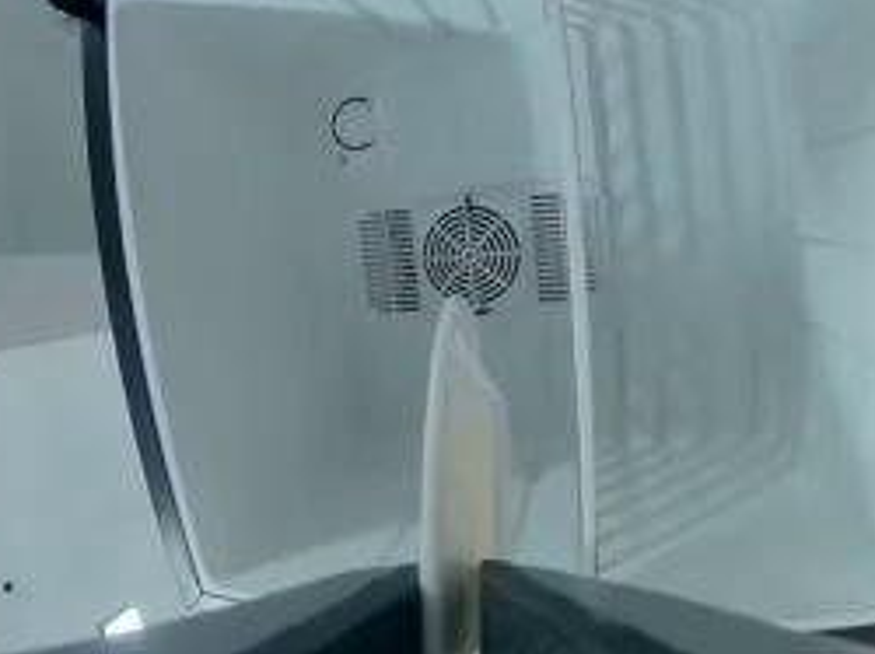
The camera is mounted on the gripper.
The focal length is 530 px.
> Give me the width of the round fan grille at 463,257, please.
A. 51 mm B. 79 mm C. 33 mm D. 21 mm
B. 79 mm
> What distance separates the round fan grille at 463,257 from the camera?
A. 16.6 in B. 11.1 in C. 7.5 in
A. 16.6 in
